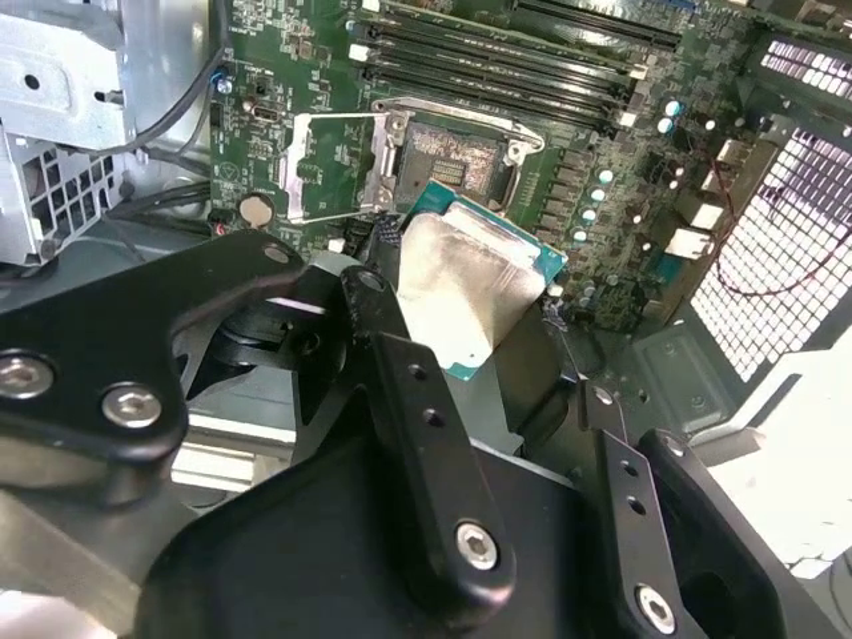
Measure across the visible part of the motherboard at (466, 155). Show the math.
Physical size ≈ 29.3 cm
Endpoints: (212, 142), (709, 169)
Size in the image = √((709 − 212)² + (169 − 142)²) = 498 px
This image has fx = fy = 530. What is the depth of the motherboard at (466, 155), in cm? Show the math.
Depth = focal length × physical size / size in the image = 530 × 29.3 / 498 = 31.2 cm
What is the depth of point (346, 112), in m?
0.302
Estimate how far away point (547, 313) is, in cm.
14.6
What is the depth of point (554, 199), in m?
0.328
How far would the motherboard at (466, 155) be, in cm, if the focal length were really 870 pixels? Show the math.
Depth = focal length × physical size / size in the image = 870 × 29.3 / 498 = 51.2 cm
